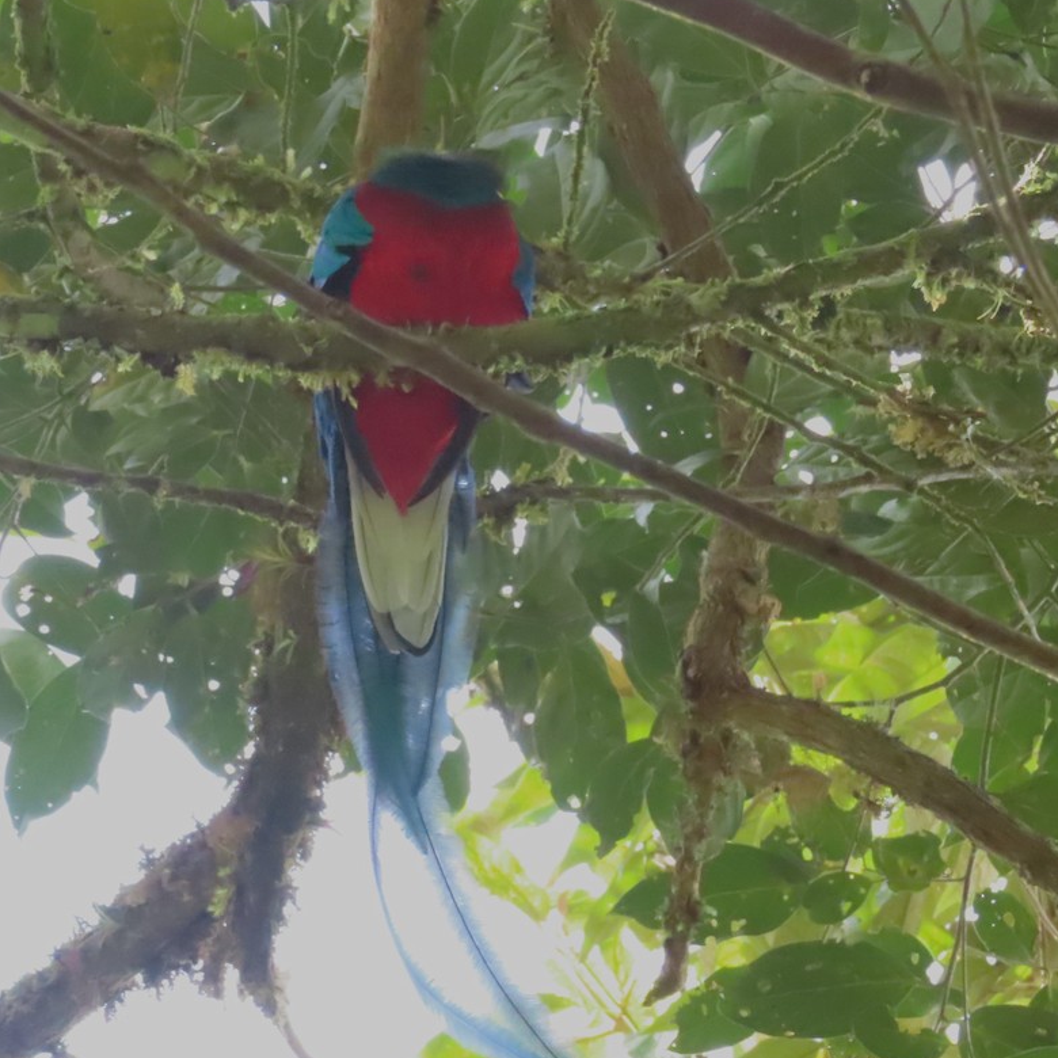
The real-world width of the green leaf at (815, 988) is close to 6 cm.
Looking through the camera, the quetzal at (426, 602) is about 146 cm away.
